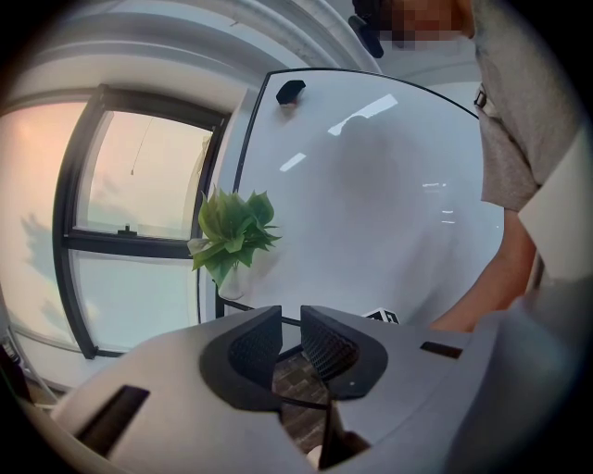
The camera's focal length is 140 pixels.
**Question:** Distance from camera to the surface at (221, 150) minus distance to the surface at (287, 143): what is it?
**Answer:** Just about 12.5 in.

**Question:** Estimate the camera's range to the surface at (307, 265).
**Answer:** The camera is 14.1 in from the surface at (307, 265).

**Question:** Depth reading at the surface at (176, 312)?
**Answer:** 27.1 in from the camera.

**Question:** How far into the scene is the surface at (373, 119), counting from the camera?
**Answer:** Approximately 12.4 in.

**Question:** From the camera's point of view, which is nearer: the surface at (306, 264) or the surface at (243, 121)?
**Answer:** The surface at (306, 264) is closer.

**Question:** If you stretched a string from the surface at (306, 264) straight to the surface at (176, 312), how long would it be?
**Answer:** 38.2 in

